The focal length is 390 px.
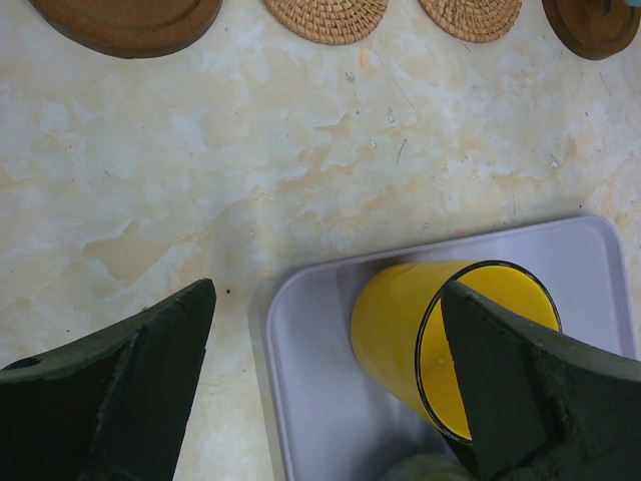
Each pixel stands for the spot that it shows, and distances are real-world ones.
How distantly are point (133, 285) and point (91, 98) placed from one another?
103 mm

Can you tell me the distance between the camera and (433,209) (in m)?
0.28

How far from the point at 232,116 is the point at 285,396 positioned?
170 mm

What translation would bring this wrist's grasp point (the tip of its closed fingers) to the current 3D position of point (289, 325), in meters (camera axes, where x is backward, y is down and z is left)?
(-0.087, 0.031, 0.023)

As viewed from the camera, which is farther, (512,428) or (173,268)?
(173,268)

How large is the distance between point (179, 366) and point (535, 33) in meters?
0.36

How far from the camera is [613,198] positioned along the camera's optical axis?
34.4cm

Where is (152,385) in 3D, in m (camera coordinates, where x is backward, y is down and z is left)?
(-0.099, 0.037, 0.044)

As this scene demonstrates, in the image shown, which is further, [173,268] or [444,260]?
[444,260]

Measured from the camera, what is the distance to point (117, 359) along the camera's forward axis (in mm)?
83

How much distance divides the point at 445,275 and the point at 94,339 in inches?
5.75

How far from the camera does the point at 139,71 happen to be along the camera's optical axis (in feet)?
0.71

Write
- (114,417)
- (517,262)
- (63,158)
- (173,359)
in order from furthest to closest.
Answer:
(517,262) > (63,158) > (173,359) > (114,417)

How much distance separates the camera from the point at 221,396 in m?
0.22

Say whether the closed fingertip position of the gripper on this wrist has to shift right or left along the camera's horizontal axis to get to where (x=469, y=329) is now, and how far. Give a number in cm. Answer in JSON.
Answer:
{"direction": "right", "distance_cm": 4.3}

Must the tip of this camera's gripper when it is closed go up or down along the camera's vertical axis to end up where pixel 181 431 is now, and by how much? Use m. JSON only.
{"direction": "down", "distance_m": 0.039}

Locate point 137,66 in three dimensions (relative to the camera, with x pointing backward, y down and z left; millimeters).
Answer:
(-216, -98, 105)

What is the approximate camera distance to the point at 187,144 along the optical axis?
0.735 feet

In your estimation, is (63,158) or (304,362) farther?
(304,362)

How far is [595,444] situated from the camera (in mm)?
65

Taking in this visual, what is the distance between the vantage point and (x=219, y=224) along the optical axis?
22.8 centimetres

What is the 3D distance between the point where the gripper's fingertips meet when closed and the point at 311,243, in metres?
0.10

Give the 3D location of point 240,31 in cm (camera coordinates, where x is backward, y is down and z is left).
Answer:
(-23.7, -12.8, 5.2)

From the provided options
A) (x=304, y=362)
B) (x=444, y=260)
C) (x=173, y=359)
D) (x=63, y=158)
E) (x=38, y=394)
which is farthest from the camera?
(x=444, y=260)

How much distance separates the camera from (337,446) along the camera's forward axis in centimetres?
24.3

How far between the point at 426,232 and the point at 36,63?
24.9 cm

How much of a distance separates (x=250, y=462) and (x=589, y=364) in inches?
8.29
